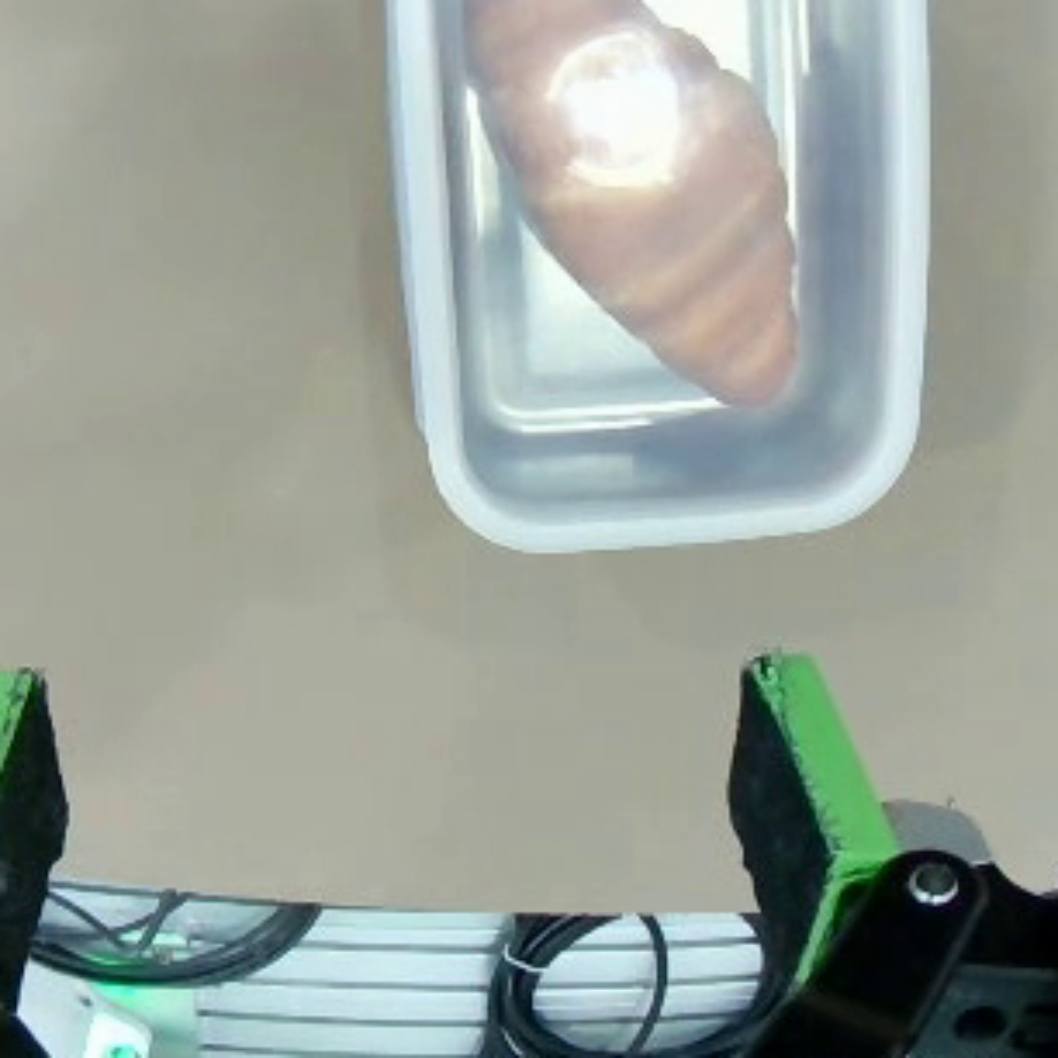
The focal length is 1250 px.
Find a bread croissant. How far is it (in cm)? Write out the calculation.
Pixel: (637, 143)
Edges: (556, 254), (732, 78)
Apparent span = sqrt((732 - 556)^2 + (254 - 78)^2) = 249 px
Actual span ≈ 6.7 cm
Distance from the camera = focal length * actual span / apparent span = 1250 * 6.7 / 249 = 33.6 cm
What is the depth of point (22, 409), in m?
0.39
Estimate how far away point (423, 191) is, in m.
0.34
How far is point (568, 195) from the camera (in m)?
0.32
